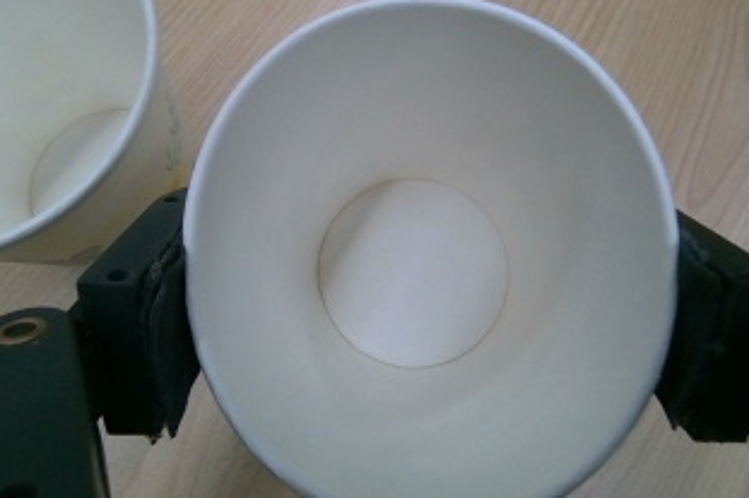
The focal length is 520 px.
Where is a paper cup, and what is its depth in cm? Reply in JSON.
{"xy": [429, 256], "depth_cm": 13.8}
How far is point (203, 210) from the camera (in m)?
0.08
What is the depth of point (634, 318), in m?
0.08
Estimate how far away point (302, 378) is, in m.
0.10
